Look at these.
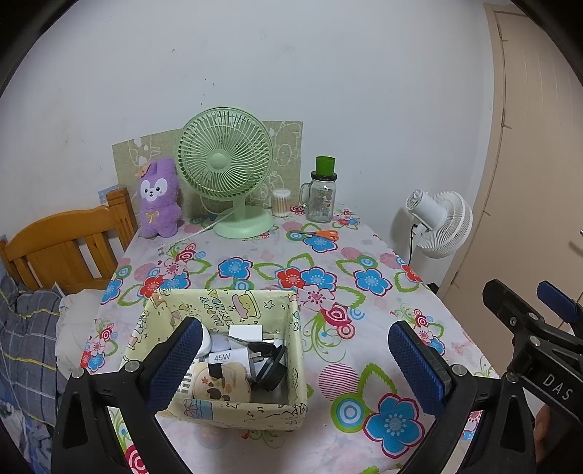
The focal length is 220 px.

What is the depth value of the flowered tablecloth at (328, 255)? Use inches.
20.2
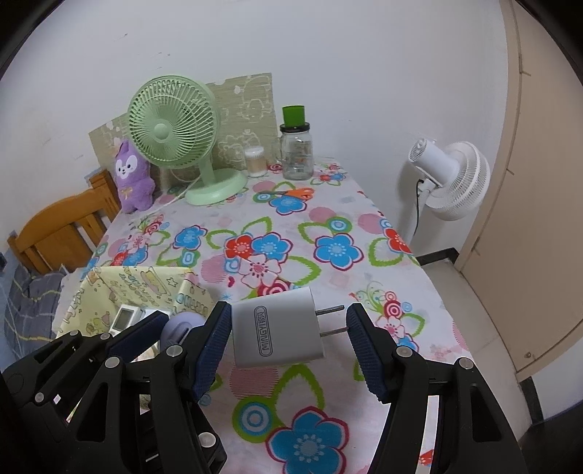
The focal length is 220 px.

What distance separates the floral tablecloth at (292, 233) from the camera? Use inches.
15.8
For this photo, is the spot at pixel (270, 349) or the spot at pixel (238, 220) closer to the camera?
spot at pixel (270, 349)
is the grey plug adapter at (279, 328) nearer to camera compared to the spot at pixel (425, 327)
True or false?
True.
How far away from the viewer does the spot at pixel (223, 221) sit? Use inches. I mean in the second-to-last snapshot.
23.4
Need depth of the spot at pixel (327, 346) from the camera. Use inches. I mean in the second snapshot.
9.7
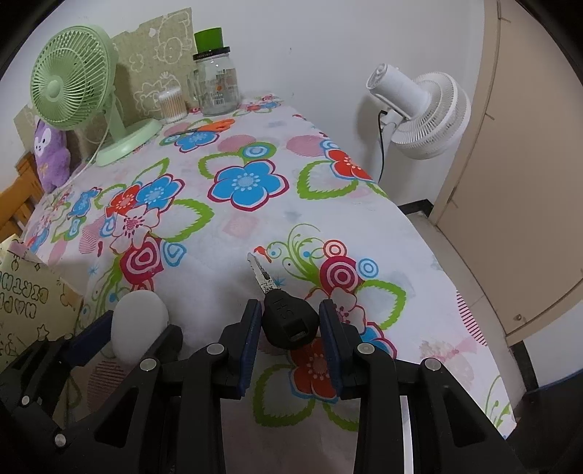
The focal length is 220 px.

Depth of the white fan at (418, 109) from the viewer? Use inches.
16.2
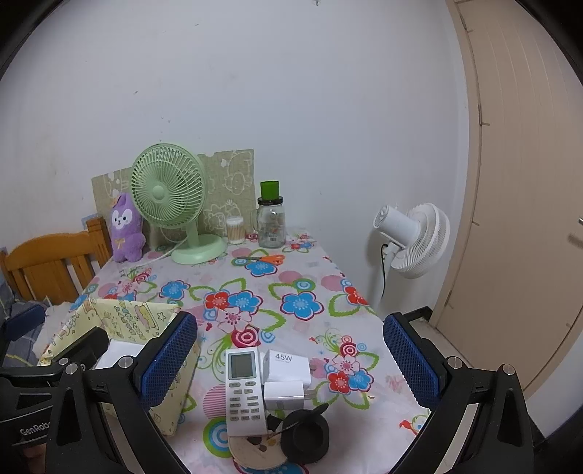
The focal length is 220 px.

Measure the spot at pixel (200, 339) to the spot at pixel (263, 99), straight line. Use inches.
26.5
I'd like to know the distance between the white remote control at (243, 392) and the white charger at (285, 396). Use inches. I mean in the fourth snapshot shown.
1.9
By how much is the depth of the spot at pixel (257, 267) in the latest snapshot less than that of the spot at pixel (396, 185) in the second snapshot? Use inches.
8.7
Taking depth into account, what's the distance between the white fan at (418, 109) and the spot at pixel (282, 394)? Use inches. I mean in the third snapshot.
24.5
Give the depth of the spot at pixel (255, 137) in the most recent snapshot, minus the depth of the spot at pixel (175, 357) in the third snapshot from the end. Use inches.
22.3
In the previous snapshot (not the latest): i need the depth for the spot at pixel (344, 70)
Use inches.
18.5
